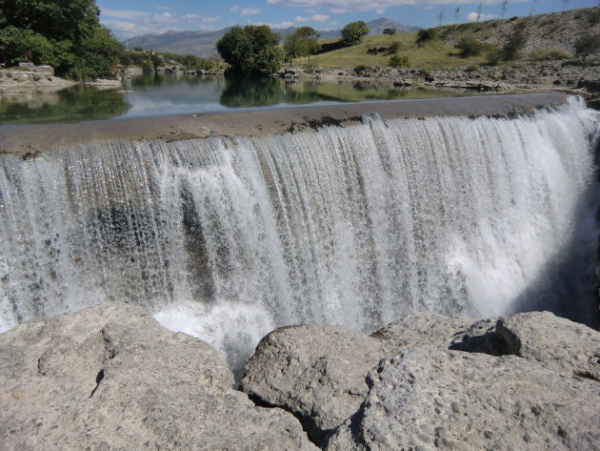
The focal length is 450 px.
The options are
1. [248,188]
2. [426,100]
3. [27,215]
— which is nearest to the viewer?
[27,215]

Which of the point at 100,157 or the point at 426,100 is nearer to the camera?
the point at 100,157

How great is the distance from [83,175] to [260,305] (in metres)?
3.36

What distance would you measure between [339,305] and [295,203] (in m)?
2.01

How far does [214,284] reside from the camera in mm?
7340

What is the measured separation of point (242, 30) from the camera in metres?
53.5

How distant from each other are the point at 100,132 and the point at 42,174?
1.19 meters

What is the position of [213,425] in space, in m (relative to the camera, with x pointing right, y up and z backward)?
(-0.53, -1.24, -2.79)

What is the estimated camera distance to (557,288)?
33.1 feet

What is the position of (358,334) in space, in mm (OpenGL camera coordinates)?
(622, -1153, -4797)

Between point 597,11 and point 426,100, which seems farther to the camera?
point 597,11

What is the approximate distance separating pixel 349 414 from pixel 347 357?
0.69 m

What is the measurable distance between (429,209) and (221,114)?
4634 millimetres

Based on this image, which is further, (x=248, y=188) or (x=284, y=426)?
(x=248, y=188)

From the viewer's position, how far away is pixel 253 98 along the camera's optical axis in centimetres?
2175

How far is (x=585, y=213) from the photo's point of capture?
11.6m

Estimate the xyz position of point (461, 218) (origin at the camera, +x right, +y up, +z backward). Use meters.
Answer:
(3.52, 0.15, -9.85)

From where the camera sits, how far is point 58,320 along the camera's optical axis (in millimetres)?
3785

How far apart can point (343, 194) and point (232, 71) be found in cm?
5195

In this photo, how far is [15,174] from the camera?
20.0 ft

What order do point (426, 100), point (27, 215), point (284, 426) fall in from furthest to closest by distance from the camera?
point (426, 100)
point (27, 215)
point (284, 426)

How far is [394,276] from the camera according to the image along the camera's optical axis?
8.80 m

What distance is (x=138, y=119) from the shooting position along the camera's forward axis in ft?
25.5
